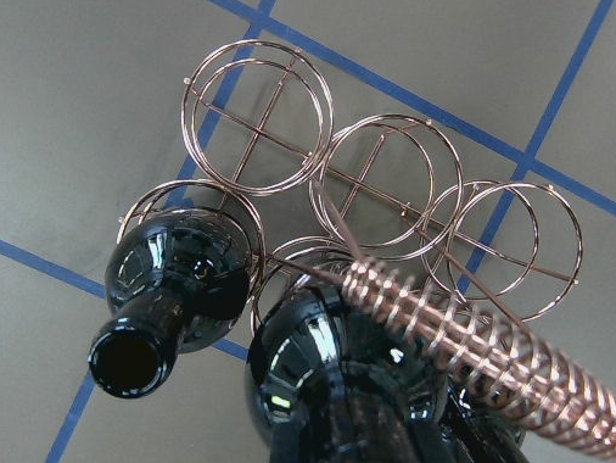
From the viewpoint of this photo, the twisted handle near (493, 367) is 5 inches away.
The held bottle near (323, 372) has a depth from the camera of 7 inches.
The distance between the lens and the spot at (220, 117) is 17 inches.
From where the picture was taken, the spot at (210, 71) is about 17 inches away.
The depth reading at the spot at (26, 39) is 16 inches.
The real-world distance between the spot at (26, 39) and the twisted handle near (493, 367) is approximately 16 inches.
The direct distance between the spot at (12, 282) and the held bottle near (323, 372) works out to 14 inches.
